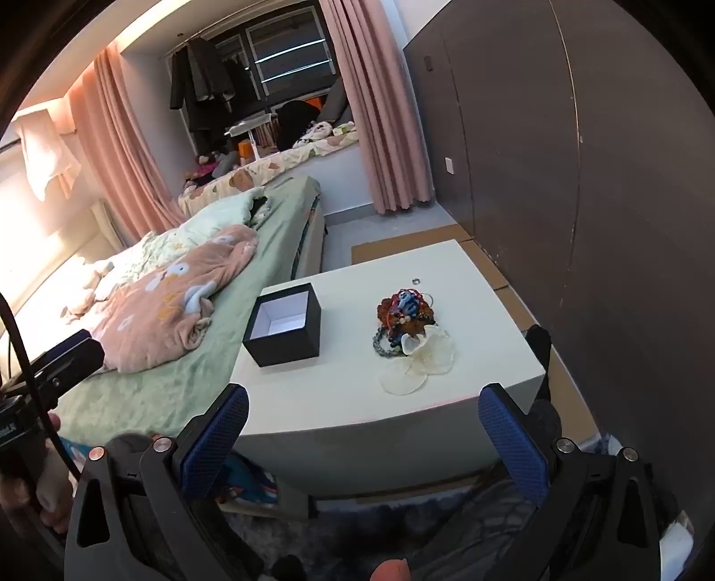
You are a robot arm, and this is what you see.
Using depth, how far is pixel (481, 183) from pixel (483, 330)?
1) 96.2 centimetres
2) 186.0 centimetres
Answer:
1) 96.2 centimetres
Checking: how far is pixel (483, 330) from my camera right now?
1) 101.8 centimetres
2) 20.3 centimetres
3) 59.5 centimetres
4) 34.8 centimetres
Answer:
4) 34.8 centimetres
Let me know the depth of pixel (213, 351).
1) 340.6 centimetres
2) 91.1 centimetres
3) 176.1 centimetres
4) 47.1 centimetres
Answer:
4) 47.1 centimetres
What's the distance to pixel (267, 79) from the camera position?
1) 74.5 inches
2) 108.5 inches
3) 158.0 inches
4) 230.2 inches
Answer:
1) 74.5 inches
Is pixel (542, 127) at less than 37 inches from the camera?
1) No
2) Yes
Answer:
2) Yes
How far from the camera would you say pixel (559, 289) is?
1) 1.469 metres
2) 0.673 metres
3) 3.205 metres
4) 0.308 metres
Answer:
2) 0.673 metres
